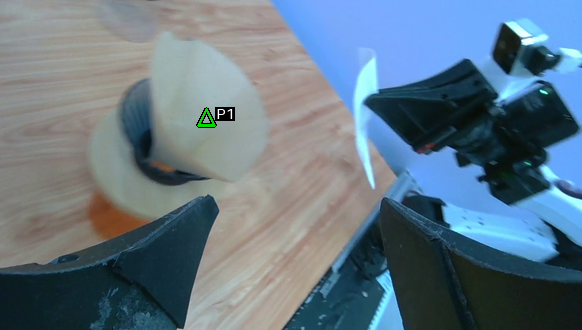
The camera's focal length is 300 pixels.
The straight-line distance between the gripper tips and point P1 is 9.3 cm.
